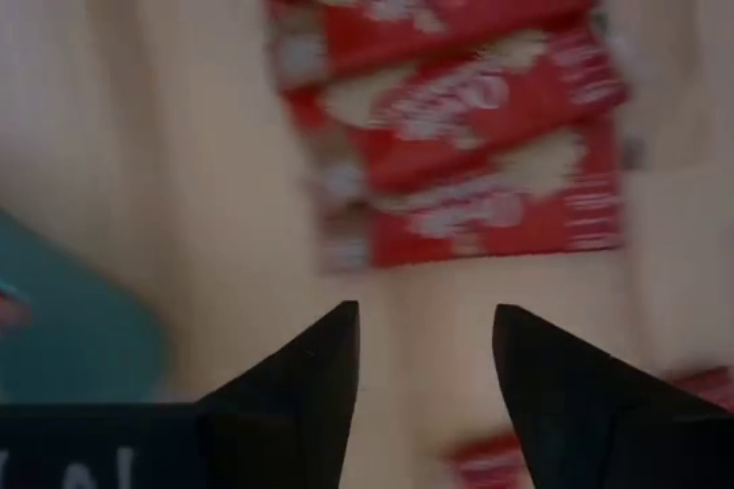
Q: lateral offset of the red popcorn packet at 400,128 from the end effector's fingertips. Left by 7 millimetres
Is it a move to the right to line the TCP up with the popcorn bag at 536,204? Yes
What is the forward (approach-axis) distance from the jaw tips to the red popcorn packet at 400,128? ~118 millimetres
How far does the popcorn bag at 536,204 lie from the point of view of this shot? ~217 millimetres
